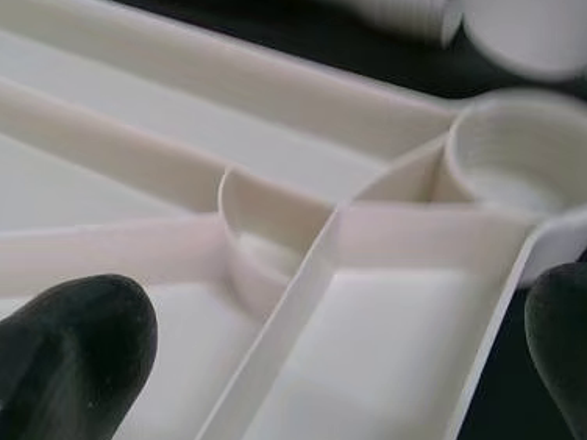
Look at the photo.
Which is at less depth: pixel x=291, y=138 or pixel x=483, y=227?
Pixel x=483, y=227.
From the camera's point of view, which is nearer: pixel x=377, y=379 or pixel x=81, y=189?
Pixel x=377, y=379.
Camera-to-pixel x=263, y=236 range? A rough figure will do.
21 cm.
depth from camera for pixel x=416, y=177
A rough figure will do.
22 cm.
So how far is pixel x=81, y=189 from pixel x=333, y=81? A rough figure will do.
10 cm.
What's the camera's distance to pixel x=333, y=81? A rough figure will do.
23 cm.
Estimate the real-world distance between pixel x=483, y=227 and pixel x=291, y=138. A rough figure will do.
9 cm.
